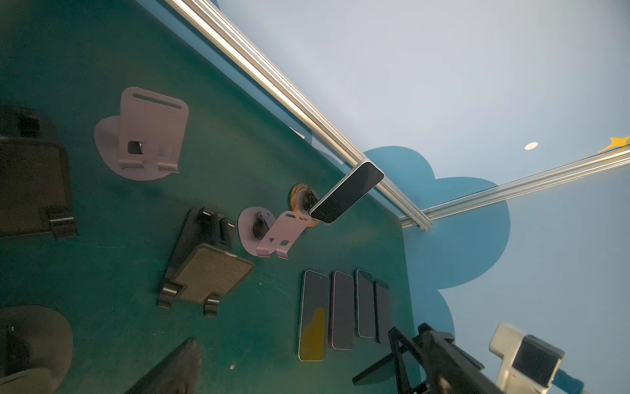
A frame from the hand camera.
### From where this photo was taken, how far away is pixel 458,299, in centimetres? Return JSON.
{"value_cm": 68.2}

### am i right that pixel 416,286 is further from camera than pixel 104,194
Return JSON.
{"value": true}

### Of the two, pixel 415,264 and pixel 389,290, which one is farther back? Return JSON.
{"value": "pixel 415,264"}

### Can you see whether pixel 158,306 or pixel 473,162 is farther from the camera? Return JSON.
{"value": "pixel 473,162"}

